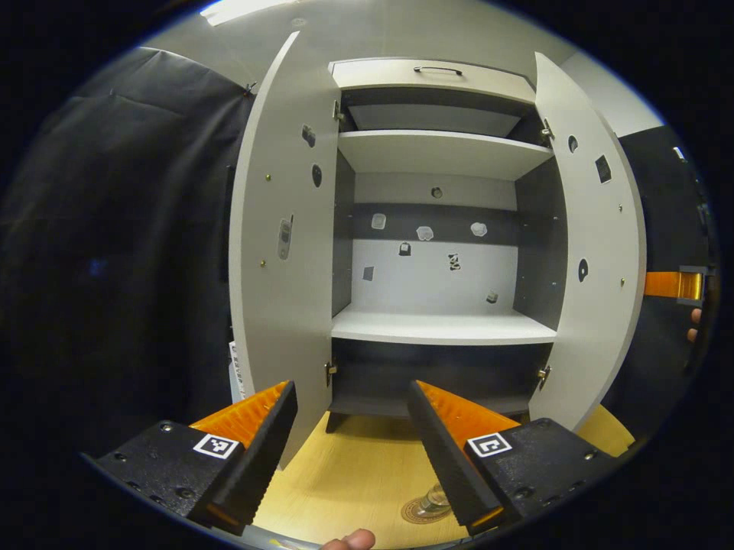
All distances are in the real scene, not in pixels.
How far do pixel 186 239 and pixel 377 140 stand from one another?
610 mm

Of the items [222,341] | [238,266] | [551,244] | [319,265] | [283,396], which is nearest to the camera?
[283,396]

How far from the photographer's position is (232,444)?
0.059m

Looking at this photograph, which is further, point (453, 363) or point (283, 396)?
point (453, 363)

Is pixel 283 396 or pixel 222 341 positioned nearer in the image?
pixel 283 396

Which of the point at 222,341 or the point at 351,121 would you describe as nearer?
the point at 351,121

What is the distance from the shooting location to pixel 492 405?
1.370 feet

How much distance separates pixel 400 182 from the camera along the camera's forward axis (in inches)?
26.13

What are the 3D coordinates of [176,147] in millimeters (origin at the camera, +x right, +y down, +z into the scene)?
(-544, -431, 448)

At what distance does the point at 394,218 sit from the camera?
67.8cm

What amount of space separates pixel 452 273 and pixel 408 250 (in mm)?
147

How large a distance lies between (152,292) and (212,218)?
1.075 ft

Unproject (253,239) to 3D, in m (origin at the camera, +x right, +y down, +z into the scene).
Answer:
(-0.102, -0.037, 0.201)

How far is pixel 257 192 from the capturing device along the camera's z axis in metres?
0.198

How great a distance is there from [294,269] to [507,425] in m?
0.273

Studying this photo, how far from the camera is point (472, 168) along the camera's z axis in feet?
1.850

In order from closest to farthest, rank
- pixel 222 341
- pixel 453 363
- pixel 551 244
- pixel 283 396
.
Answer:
pixel 283 396, pixel 551 244, pixel 453 363, pixel 222 341

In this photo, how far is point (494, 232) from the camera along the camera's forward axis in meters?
0.637

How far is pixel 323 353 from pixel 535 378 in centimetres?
45.9

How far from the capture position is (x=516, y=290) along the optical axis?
629 mm

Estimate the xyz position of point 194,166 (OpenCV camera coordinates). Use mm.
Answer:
(-518, -381, 538)

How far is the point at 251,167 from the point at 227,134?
2.417 ft

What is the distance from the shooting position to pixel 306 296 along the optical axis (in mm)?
325
